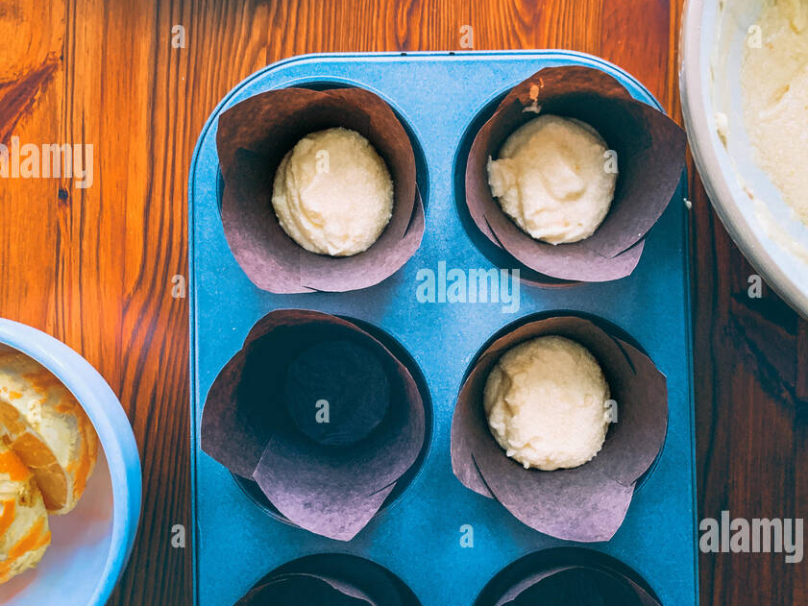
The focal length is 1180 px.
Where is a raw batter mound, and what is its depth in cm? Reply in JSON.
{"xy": [548, 403], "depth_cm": 46.7}
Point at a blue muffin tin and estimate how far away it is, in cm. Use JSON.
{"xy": [441, 360], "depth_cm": 47.5}
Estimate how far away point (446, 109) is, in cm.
48.0
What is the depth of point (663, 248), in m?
0.47
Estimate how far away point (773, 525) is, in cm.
54.4
